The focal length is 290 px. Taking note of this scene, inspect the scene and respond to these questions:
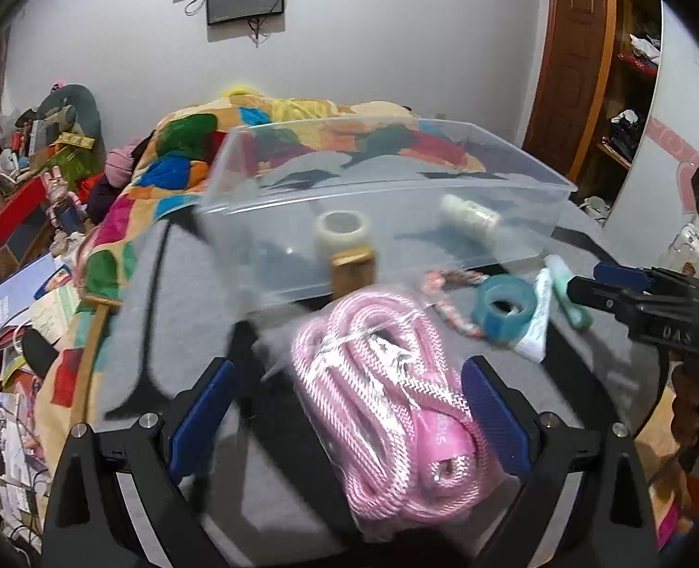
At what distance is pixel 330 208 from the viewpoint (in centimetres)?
12.9

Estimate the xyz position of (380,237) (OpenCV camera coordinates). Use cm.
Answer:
(1.6, -2.5, 15.1)

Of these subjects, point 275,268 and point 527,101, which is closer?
point 275,268

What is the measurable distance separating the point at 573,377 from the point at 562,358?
0.01m

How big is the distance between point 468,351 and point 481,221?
8.0 cm

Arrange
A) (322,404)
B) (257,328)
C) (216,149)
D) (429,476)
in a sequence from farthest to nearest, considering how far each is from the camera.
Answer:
(216,149), (257,328), (322,404), (429,476)

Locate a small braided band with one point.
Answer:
[442,300]

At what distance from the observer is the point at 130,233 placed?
38.8cm

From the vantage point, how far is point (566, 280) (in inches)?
6.82

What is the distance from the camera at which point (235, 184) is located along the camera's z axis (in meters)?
0.18

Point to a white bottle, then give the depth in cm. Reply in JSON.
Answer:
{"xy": [470, 215], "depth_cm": 15.6}

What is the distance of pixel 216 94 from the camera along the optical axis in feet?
3.95

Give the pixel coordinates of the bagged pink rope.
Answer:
[391, 399]

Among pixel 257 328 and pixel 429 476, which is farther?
pixel 257 328

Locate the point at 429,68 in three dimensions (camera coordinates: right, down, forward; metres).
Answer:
(0.520, -1.386, 1.409)

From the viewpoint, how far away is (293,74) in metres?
1.27

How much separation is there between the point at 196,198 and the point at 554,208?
561mm

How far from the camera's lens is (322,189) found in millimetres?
123

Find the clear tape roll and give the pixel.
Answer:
[342,228]

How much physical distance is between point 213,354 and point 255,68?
1.64 metres

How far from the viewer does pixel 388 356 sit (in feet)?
0.39
